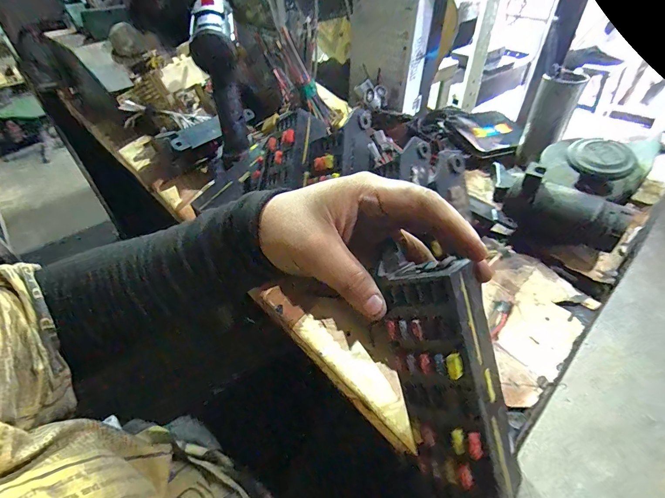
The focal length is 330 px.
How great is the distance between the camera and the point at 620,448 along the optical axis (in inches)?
38.28

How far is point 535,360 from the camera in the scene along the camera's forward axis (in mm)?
295

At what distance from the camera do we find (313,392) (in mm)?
510

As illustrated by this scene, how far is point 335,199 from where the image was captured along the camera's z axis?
0.19 meters

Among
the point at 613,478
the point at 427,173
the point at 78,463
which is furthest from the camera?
the point at 613,478

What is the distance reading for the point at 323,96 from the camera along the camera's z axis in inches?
20.26

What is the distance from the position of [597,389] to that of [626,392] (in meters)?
0.09

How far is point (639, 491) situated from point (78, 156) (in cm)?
202.1

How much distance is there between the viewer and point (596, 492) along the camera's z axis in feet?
2.95

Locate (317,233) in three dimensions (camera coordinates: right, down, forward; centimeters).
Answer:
(-0.8, -0.9, 18.4)

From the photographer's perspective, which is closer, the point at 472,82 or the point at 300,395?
the point at 300,395

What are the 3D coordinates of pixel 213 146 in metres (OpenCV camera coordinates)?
(-0.185, -0.159, 0.521)

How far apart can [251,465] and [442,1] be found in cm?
74.6

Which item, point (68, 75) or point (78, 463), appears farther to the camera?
point (68, 75)

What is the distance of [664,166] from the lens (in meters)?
0.83

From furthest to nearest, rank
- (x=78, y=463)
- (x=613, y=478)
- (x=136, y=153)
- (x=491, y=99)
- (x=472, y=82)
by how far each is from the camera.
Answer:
(x=491, y=99), (x=472, y=82), (x=613, y=478), (x=136, y=153), (x=78, y=463)

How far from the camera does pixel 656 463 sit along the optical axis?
946mm

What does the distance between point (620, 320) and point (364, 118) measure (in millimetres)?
1428

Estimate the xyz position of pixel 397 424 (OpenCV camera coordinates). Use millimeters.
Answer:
(50, 135, 259)

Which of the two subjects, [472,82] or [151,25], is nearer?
[151,25]

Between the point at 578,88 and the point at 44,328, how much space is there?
598 millimetres

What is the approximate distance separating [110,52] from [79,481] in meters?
0.72

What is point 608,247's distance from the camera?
1.120 feet
